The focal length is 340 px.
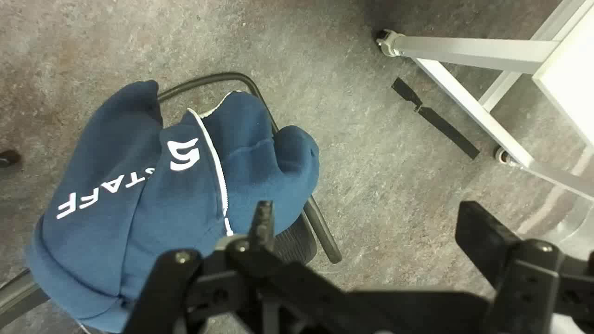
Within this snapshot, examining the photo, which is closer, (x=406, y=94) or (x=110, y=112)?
(x=110, y=112)

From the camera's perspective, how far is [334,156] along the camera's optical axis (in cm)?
144.2

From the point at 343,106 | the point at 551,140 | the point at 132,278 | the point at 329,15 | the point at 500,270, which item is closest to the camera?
the point at 500,270

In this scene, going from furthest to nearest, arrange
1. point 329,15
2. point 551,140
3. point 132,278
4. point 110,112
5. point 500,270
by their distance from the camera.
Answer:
point 551,140 → point 329,15 → point 110,112 → point 132,278 → point 500,270

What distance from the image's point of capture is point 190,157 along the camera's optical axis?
0.42 metres

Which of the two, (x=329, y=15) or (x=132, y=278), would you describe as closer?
(x=132, y=278)

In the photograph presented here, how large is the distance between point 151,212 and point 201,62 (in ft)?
3.21

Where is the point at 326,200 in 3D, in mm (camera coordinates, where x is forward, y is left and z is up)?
(1511, -125, -147)

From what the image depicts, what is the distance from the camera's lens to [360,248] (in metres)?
1.65

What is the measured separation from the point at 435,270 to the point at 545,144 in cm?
83.6

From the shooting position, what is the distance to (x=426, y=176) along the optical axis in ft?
5.18

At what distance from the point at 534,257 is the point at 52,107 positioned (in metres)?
1.42

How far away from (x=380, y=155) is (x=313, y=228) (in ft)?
2.21

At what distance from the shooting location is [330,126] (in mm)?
1392

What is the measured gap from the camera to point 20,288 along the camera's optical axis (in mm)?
362

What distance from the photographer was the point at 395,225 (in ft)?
5.39

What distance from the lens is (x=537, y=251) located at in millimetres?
110

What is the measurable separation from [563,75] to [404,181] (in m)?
0.96

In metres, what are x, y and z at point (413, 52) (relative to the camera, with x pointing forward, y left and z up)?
(1.089, -0.367, 0.369)

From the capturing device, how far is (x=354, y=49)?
1302 millimetres

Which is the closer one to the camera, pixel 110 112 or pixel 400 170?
pixel 110 112

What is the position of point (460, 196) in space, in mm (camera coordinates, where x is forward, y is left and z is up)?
(1672, -796, -143)
